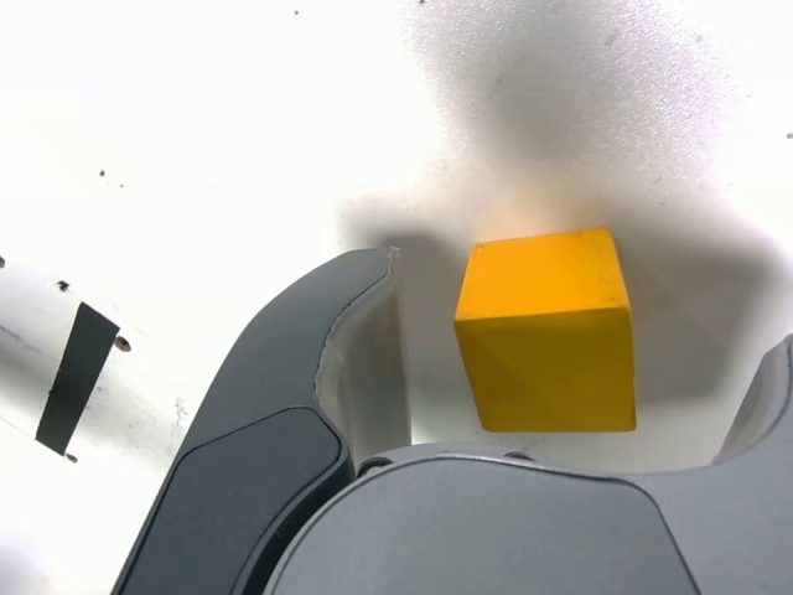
1. To grasp the yellow cube, what opening width is needed in millimetres?
40 mm.
2. What's the camera's distance to the yellow cube in millimetres?
113 mm.
